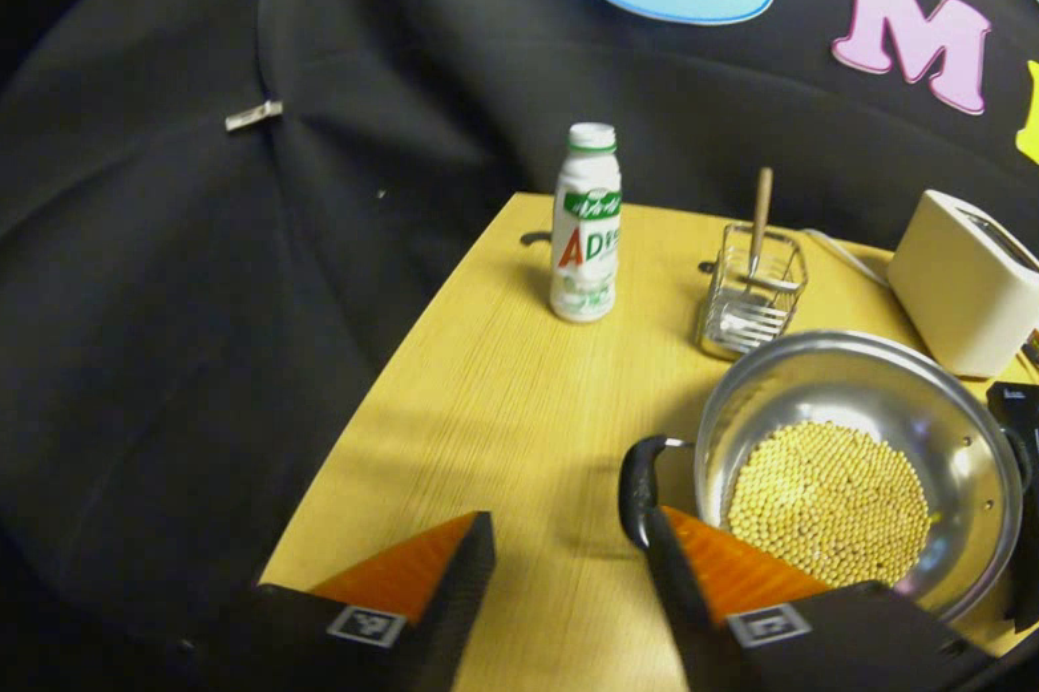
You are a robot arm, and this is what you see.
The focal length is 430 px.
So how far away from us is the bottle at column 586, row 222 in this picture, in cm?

roughly 33.2 centimetres

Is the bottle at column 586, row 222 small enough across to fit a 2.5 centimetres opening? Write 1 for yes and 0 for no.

0

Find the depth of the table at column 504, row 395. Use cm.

roughly 33.4 centimetres

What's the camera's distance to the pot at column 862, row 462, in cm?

roughly 28.0 centimetres

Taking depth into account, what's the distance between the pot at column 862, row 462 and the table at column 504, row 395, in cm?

roughly 30.5 centimetres

